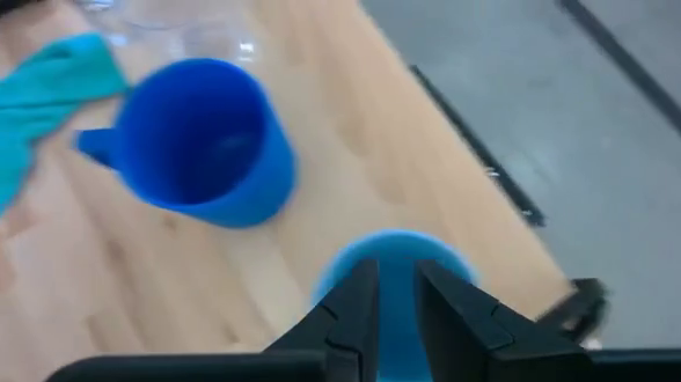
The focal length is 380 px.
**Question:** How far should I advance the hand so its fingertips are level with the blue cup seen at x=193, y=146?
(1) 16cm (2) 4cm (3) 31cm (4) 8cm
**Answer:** 1

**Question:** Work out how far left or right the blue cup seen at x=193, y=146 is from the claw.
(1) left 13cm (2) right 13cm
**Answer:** 1

